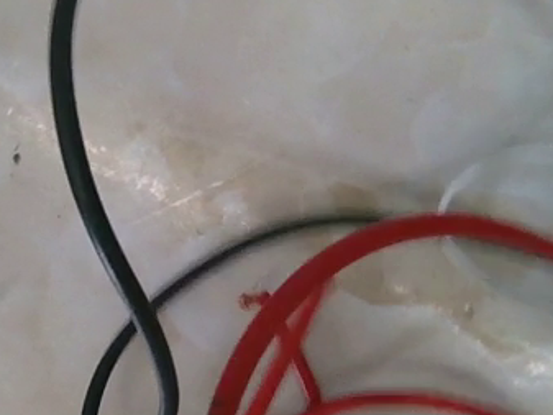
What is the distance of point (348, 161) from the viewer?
0.132 metres

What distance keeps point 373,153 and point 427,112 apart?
0.012 meters

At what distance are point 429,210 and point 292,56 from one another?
0.040 meters

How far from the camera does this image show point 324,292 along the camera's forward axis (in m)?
0.132

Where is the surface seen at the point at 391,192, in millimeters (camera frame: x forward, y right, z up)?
(131, 22, 3)

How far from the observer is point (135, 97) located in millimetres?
134

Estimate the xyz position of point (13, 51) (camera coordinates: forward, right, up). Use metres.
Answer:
(0.136, -0.056, 0.033)

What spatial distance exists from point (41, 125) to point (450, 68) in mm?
83

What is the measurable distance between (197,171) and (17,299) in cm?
4.9

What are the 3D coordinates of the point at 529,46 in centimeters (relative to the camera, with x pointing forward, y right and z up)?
(13.0, 4.6, 2.9)

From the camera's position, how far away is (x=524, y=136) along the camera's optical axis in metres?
0.130

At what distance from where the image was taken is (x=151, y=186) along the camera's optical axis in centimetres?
13.4

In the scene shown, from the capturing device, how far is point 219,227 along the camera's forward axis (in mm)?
133

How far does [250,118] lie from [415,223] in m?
0.038

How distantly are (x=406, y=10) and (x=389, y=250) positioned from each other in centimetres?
4.5

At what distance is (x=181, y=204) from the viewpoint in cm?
13.3

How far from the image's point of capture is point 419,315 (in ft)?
0.429

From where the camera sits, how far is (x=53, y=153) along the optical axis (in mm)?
135
